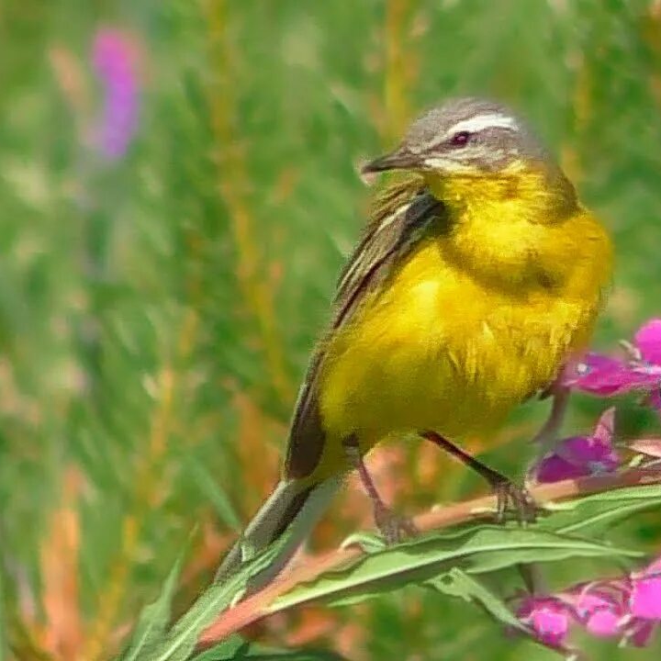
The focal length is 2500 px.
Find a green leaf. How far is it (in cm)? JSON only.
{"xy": [441, 561], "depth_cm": 43.8}
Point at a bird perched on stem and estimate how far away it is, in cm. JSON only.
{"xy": [440, 314], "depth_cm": 55.6}
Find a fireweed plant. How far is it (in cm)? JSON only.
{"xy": [649, 474], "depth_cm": 45.0}
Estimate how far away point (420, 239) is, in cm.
57.4
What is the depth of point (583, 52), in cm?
60.1
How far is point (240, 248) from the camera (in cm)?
60.4
